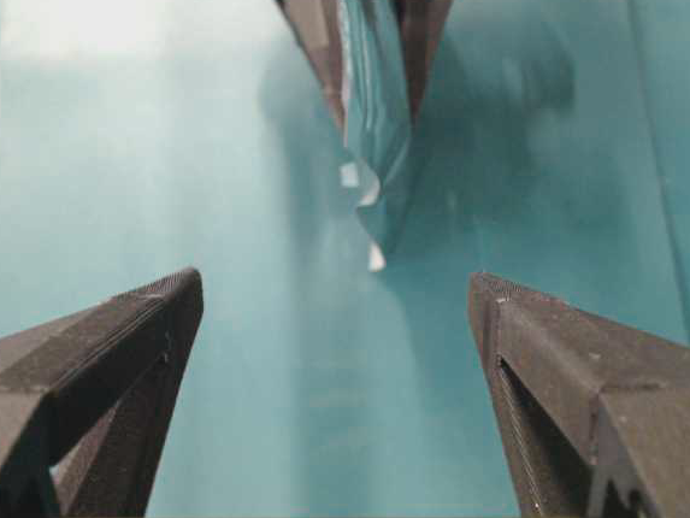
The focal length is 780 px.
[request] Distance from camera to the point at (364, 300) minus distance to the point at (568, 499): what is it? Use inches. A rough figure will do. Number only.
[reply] 11
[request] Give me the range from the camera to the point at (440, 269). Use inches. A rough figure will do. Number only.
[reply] 15
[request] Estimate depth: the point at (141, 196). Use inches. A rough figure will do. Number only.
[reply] 16
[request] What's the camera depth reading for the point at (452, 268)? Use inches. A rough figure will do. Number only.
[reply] 15
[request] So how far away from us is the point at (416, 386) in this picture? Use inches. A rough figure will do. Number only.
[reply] 15
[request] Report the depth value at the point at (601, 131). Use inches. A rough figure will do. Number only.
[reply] 16
